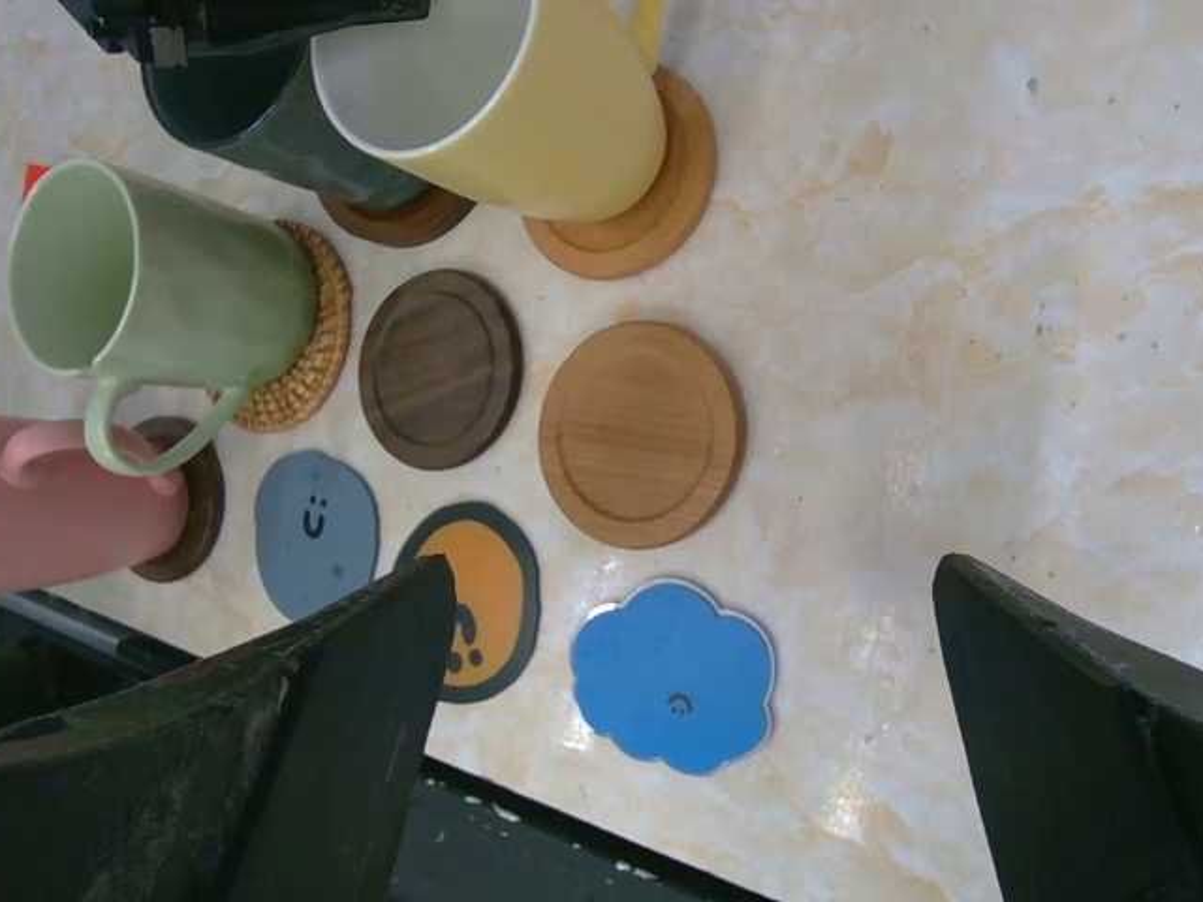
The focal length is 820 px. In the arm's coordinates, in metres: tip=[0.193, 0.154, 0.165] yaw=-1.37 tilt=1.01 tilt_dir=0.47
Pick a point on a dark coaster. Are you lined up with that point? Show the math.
Dark coaster: at (440, 348)
Where the gripper would land if it went straight down: (872, 548)
Gap right in the image ≈ -0.189 m
Gap up in the image ≈ 0.088 m
Image right, in the arm's axes = (cos(yaw), sin(yaw)) = (cos(-1.37), sin(-1.37)) = (0.199, -0.980)
Image up, in the arm's axes = (-sin(yaw), cos(yaw)) = (0.980, 0.199)
Move = gap right × image right + gap up × image up = -0.189 × (0.199, -0.980) + 0.088 × (0.980, 0.199) = (0.049, 0.203) m
Target = tip + move = (0.193, 0.154) + (0.049, 0.203) = (0.242, 0.357) m
Length of the move = √(0.049² + 0.203²) = 0.209 m
Lined up (within 0.02 m)? 0.209 ≥ 0.02, so no
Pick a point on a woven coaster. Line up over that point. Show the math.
Woven coaster: at (284, 403)
Where the gripper would land if it went straight down: (872, 548)
Gap right in the image ≈ -0.288 m
Gap up in the image ≈ 0.069 m
Image right, in the arm's axes = (cos(yaw), sin(yaw)) = (cos(-1.37), sin(-1.37)) = (0.199, -0.980)
Image up, in the arm's axes = (-sin(yaw), cos(yaw)) = (0.980, 0.199)
Move = gap right × image right + gap up × image up = -0.288 × (0.199, -0.980) + 0.069 × (0.980, 0.199) = (0.010, 0.296) m
Target = tip + move = (0.193, 0.154) + (0.010, 0.296) = (0.203, 0.450) m
Length of the move = √(0.010² + 0.296²) = 0.296 m
Lined up before moving (within 0.02 m)? 0.296 ≥ 0.02, so no
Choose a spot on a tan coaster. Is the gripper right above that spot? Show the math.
Tan coaster: at (640, 427)
Where the gripper would land if it went straight down: (872, 548)
Gap right in the image ≈ -0.090 m
Gap up in the image ≈ 0.047 m
Image right, in the arm's axes = (cos(yaw), sin(yaw)) = (cos(-1.37), sin(-1.37)) = (0.199, -0.980)
Image up, in the arm's axes = (-sin(yaw), cos(yaw)) = (0.980, 0.199)
Move = gap right × image right + gap up × image up = -0.090 × (0.199, -0.980) + 0.047 × (0.980, 0.199) = (0.028, 0.098) m
Target = tip + move = (0.193, 0.154) + (0.028, 0.098) = (0.221, 0.252) m
Length of the move = √(0.028² + 0.098²) = 0.102 m
Lined up (within 0.02 m)? 0.102 ≥ 0.02, so no
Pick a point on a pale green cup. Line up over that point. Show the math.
Pale green cup: at (164, 282)
Where the gripper would land if it went straight down: (872, 548)
Gap right in the image ≈ -0.258 m
Gap up in the image ≈ 0.103 m
Image right, in the arm's axes = (cos(yaw), sin(yaw)) = (cos(-1.37), sin(-1.37)) = (0.199, -0.980)
Image up, in the arm's axes = (-sin(yaw), cos(yaw)) = (0.980, 0.199)
Move = gap right × image right + gap up × image up = -0.258 × (0.199, -0.980) + 0.103 × (0.980, 0.199) = (0.050, 0.273) m
Target = tip + move = (0.193, 0.154) + (0.050, 0.273) = (0.243, 0.427) m
Length of the move = √(0.050² + 0.273²) = 0.278 m
Lined up before moving (within 0.02 m)? 0.278 ≥ 0.02, so no
